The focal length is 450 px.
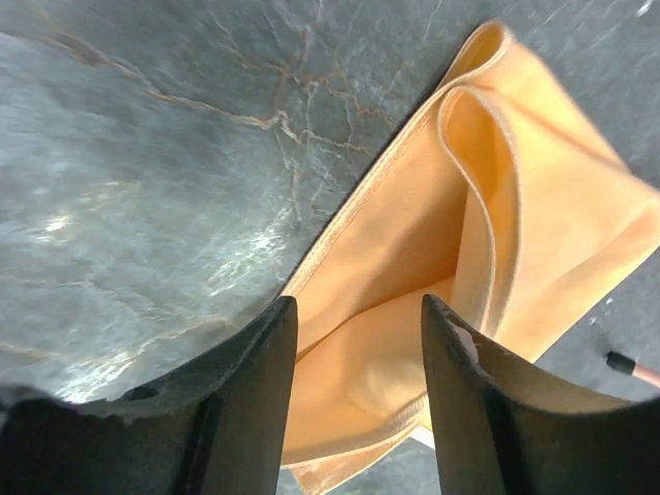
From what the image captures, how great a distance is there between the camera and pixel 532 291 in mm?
252

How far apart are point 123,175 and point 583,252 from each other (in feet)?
0.762

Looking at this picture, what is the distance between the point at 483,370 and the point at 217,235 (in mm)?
119

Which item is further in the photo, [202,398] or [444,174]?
[444,174]

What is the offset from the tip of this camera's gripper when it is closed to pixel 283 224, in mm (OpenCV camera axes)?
(-28, -28, 33)

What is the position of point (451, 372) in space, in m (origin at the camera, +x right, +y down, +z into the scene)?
(0.028, 0.029, 0.100)

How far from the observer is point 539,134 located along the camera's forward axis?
0.608 ft

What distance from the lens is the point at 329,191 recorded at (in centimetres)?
18.1

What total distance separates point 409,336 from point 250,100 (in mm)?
123

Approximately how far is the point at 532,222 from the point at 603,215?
0.052 metres

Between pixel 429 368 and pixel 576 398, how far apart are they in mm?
70

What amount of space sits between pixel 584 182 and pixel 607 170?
0.016 metres

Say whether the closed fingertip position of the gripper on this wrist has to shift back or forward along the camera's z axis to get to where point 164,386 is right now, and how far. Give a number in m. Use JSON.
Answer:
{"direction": "back", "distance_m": 0.069}

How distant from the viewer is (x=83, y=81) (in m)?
0.126

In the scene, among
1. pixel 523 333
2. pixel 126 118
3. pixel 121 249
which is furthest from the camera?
pixel 523 333

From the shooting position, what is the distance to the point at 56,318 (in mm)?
168

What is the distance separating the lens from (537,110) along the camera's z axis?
0.186 metres

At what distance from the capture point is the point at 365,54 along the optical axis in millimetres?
151

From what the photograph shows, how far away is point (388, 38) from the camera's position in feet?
0.494

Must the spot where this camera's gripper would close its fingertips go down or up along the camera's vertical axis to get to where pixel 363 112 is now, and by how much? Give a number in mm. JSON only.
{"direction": "up", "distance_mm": 69}

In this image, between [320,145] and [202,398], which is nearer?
[202,398]

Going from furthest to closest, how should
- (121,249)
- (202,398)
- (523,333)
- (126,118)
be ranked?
(523,333) > (121,249) > (126,118) > (202,398)

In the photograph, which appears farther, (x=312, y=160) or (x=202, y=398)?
(x=312, y=160)

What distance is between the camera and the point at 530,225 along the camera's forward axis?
208 mm

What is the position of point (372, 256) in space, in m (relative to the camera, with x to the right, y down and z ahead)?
(0.021, 0.004, 0.214)

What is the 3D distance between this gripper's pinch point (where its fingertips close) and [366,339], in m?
0.073

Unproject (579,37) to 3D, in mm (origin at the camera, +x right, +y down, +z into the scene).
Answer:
(107, -90, 182)
